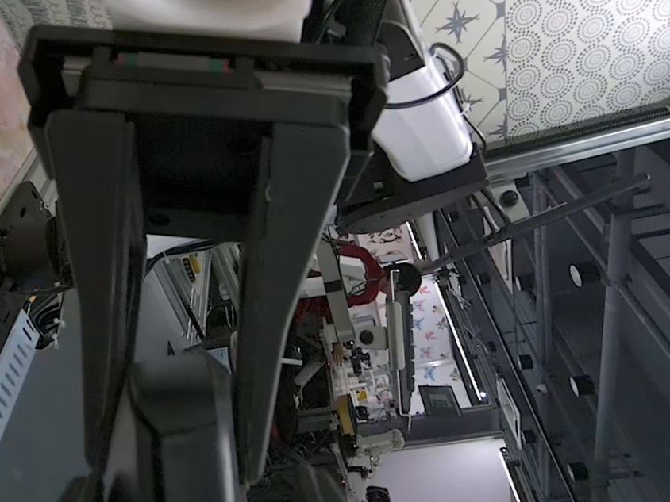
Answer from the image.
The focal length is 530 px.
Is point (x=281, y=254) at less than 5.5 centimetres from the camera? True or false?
False.
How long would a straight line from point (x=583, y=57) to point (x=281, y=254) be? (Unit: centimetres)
Approximately 79.4 centimetres.
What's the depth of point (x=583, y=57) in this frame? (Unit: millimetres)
I'd estimate 809 millimetres.
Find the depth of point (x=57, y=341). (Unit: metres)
About 0.567 metres.
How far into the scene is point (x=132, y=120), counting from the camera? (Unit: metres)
Roughly 0.130 metres.
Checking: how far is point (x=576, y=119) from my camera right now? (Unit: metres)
I'd say 0.873 metres.
